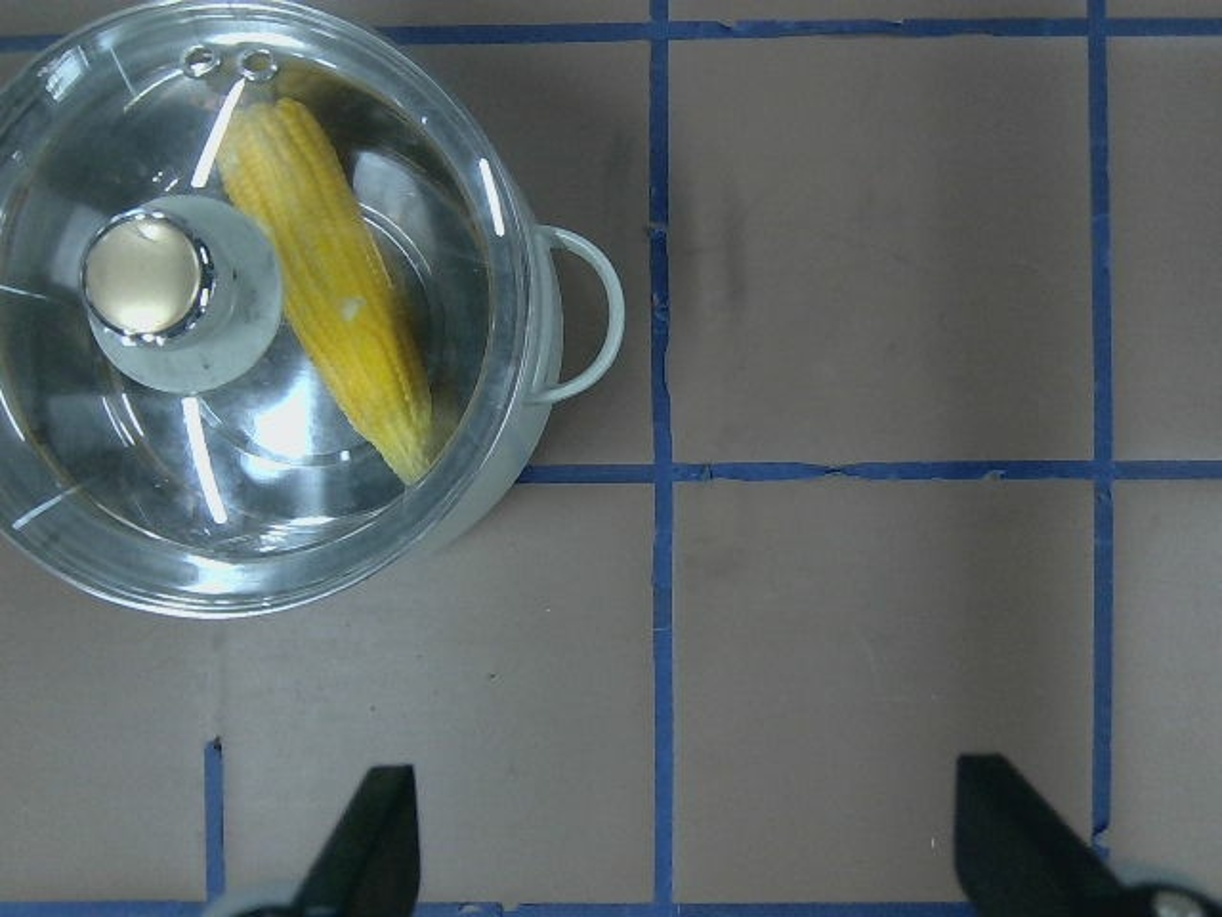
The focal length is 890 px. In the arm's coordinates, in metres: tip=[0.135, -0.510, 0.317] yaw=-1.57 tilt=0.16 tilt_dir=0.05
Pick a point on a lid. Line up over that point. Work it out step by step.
Lid: pixel (264, 258)
Where the gripper would land: (645, 597)
Error right in the image ≈ -0.134 m
Error up in the image ≈ 0.137 m
Image right, in the arm's axes = (cos(yaw), sin(yaw)) = (cos(-1.57), sin(-1.57)) = (0.001, -1.000)
Image up, in the arm's axes = (-sin(yaw), cos(yaw)) = (1.000, 0.001)
Move = error right × image right + error up × image up = -0.134 × (0.001, -1.000) + 0.137 × (1.000, 0.001) = (0.137, 0.134) m
Target = tip + move = (0.135, -0.510) + (0.137, 0.134) = (0.272, -0.376) m
Length of the move = √(0.137² + 0.134²) = 0.192 m
Lined up already (within 0.02 m)? 0.192 ≥ 0.02, so no
